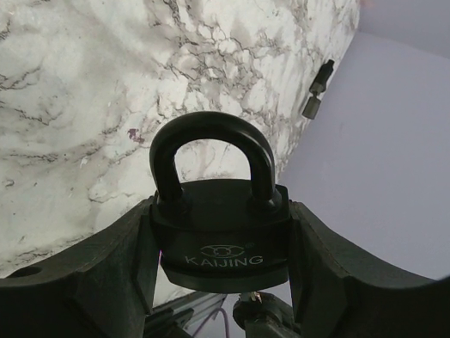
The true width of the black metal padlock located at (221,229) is 0.052 metres.
